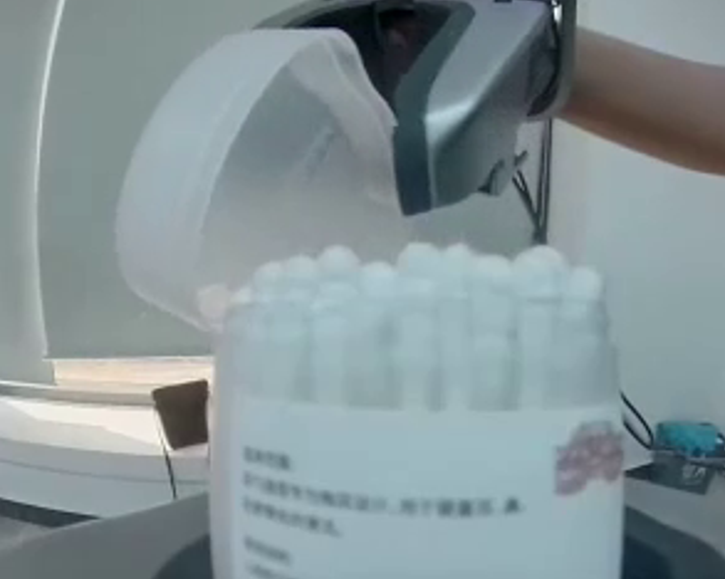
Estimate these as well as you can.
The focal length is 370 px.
Input: Estimate depth: point (137, 139).
A: 91.6 inches
B: 44.1 inches
Output: B
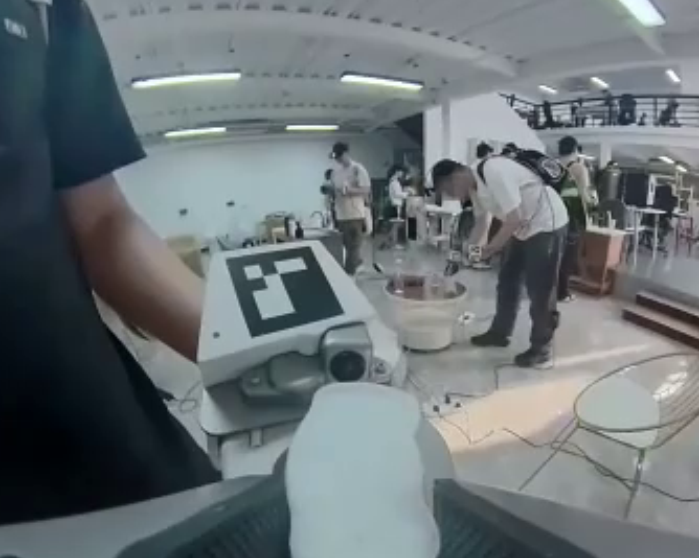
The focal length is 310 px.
Input: Estimate depth: point (153, 370).
A: 89.4 inches
B: 386.2 inches
C: 185.8 inches
Output: A
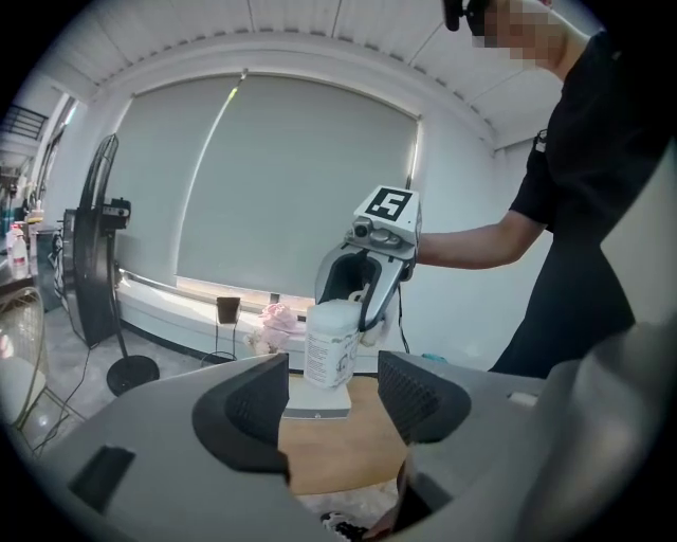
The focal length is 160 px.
Input: Estimate depth: the cotton swab container located at (330, 345).
A: 11.7 inches
B: 2.6 inches
C: 5.5 inches
D: 24.7 inches
Output: C
